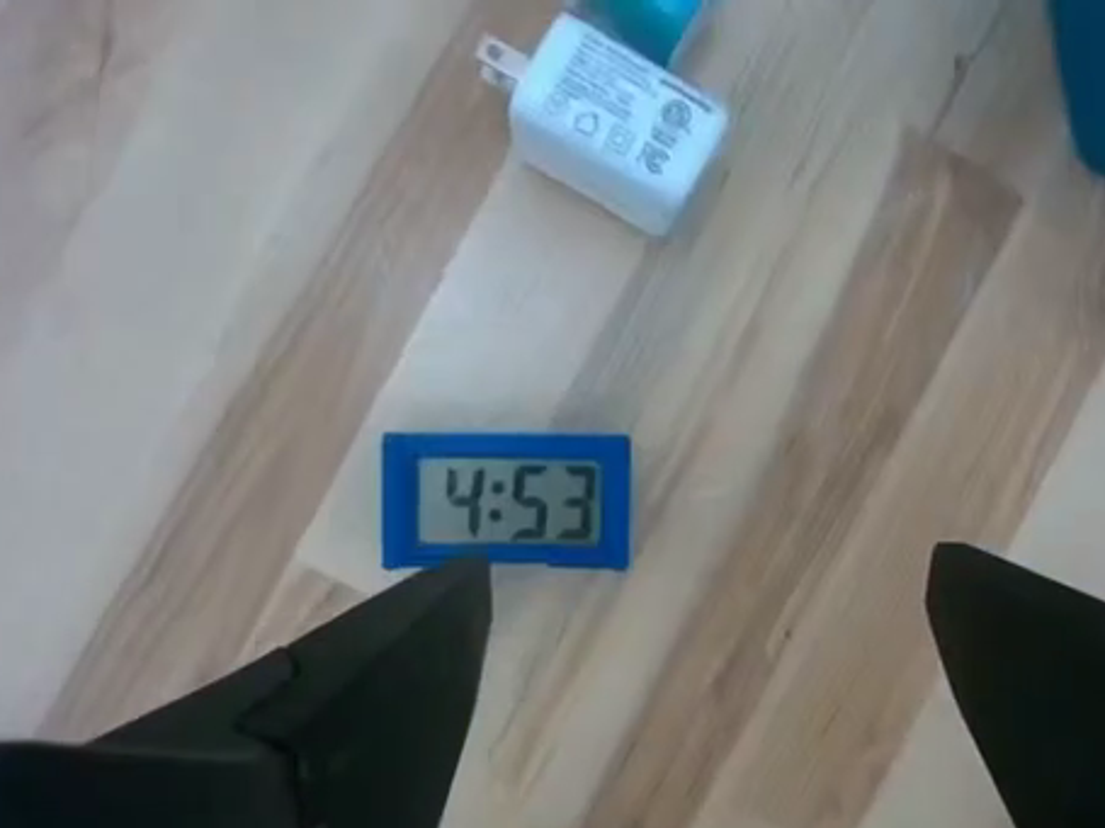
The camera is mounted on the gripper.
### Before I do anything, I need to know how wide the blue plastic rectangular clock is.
3.4 centimetres wide.

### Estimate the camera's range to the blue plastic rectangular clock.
Its depth is about 20.5 centimetres.

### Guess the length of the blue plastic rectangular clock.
It comes to about 6.4 centimetres.

